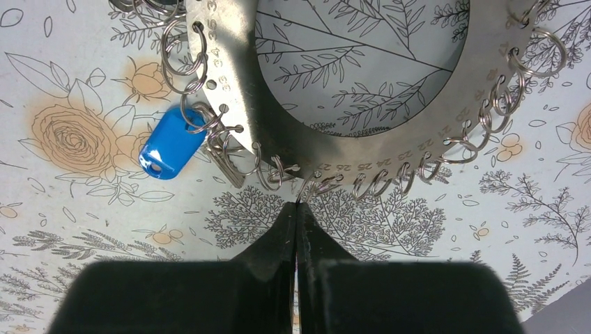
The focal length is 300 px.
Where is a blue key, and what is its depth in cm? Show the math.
Position in the image: (171, 146)
Edges: (152, 132), (187, 160)
Size in pixels = √((187 − 152)² + (160 − 132)²) = 45 px
True size ≈ 2.2 cm
Depth = focal length × true size ÷ size in pixels = 300 × 2.2 ÷ 45 = 14.7 cm
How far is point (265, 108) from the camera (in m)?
0.144
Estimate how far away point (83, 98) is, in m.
0.141
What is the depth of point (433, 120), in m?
0.148
